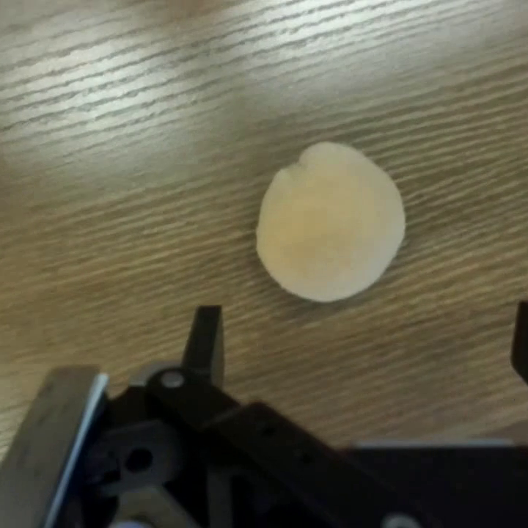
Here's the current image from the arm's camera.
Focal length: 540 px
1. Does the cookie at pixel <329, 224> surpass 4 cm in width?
yep
